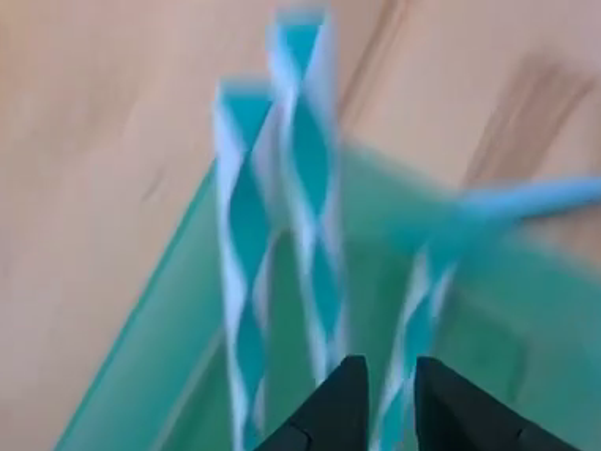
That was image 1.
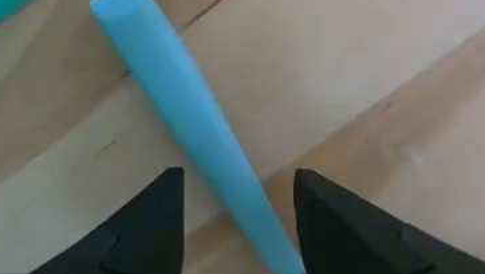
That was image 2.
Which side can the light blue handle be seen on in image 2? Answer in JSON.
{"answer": "left"}
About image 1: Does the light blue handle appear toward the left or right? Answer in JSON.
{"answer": "right"}
